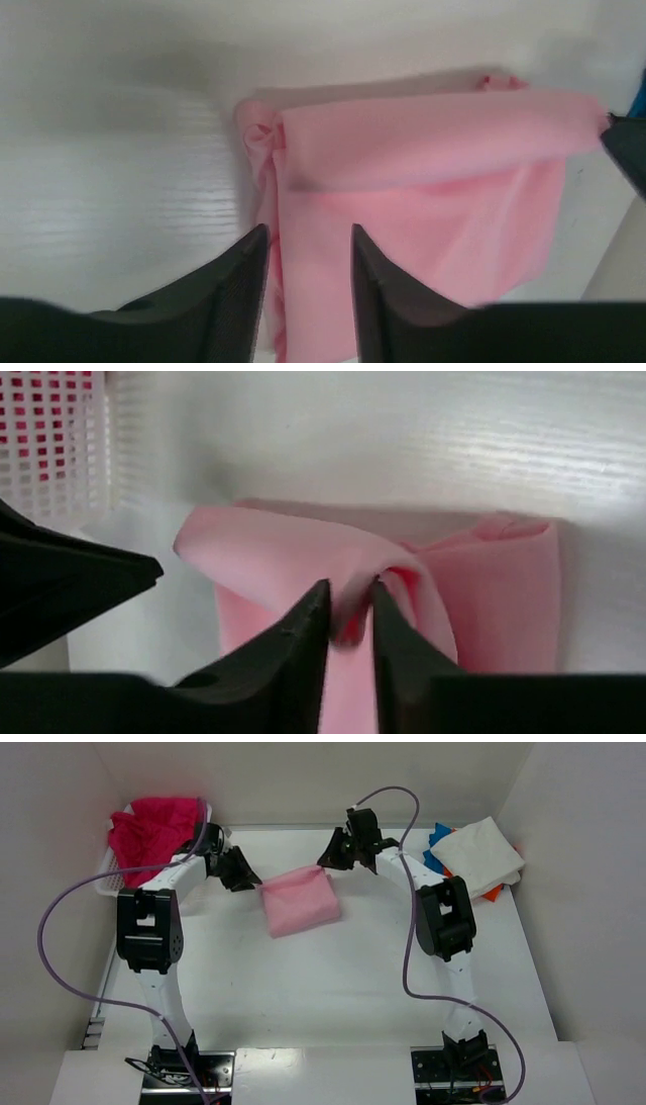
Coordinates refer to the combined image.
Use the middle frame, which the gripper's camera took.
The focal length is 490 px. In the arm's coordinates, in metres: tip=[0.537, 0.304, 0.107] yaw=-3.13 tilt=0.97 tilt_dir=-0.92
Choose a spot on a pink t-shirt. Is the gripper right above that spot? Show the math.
Pink t-shirt: pixel (495, 582)
Spot straight below the gripper: (352, 589)
Gap right in the picture ≈ 0.017 m
Gap up in the picture ≈ -0.006 m
Picture right, in the arm's axes = (cos(yaw), sin(yaw)) = (cos(-3.13), sin(-3.13)) = (-1.000, -0.012)
Picture up, in the arm's axes = (-sin(yaw), cos(yaw)) = (0.012, -1.000)
Move = gap right × picture right + gap up × picture up = 0.017 × (-1.000, -0.012) + (-0.006) × (0.012, -1.000) = (-0.017, 0.006) m
Target = tip + move = (0.537, 0.304) + (-0.017, 0.006) = (0.520, 0.310) m
Length of the move = √((-0.017)² + 0.006²) = 0.018 m
Lined up (within 0.02 m)? 0.018 < 0.02, so yes
